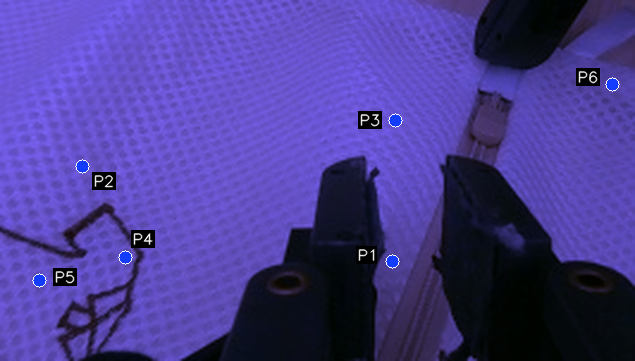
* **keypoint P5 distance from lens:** 14.8 centimeters.
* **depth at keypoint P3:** 17.2 centimeters.
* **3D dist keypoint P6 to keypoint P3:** 7.5 centimeters.
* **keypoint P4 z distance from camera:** 15.2 centimeters.
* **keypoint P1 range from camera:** 15.3 centimeters.
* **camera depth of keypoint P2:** 16.5 centimeters.
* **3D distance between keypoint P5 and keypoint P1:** 9.8 centimeters.
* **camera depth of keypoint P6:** 16.6 centimeters.
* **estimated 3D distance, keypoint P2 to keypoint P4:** 3.4 centimeters.
